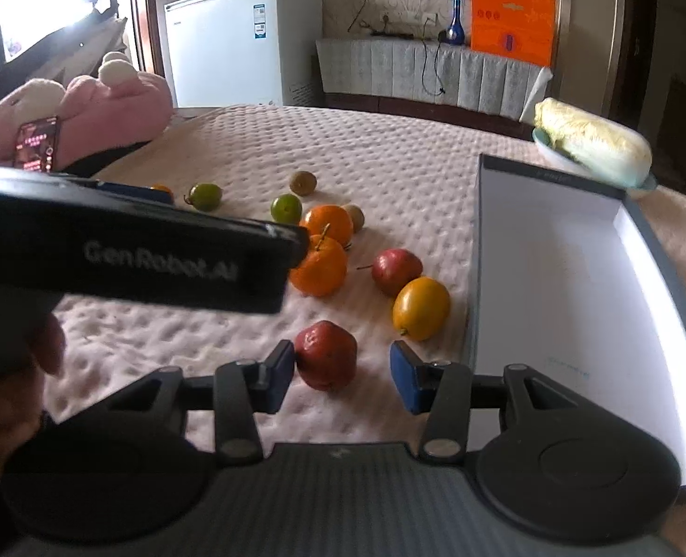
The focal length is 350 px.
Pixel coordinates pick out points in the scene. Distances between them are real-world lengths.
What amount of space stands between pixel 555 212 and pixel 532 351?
0.617ft

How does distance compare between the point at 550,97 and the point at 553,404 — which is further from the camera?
the point at 550,97

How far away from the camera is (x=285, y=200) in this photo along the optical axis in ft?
0.913

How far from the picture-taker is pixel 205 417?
0.150 metres

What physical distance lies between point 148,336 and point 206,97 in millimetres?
2055

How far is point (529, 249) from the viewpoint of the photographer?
0.846 feet

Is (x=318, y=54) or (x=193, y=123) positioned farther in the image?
(x=318, y=54)

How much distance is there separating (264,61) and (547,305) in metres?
1.816

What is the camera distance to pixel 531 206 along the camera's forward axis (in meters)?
0.304

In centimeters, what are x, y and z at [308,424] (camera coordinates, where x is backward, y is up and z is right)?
(-16.1, -7.3, -1.7)

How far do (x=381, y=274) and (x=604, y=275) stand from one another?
0.649 ft

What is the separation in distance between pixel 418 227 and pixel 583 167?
305 millimetres

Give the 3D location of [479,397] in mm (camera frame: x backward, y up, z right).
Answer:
(-86, -33, 37)

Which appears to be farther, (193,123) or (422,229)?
(193,123)

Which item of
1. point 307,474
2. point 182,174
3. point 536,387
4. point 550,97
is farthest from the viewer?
point 550,97

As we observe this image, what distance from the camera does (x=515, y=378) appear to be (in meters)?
0.081

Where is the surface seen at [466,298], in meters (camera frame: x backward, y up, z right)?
(-0.224, -0.014, 0.083)

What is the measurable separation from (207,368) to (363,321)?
9.8cm

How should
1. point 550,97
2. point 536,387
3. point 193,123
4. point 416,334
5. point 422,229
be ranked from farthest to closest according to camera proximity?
point 550,97 → point 193,123 → point 422,229 → point 416,334 → point 536,387

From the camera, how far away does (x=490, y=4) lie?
109.5cm

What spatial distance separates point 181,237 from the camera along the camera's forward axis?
0.242ft

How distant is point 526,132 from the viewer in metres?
1.440

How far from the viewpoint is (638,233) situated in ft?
0.783
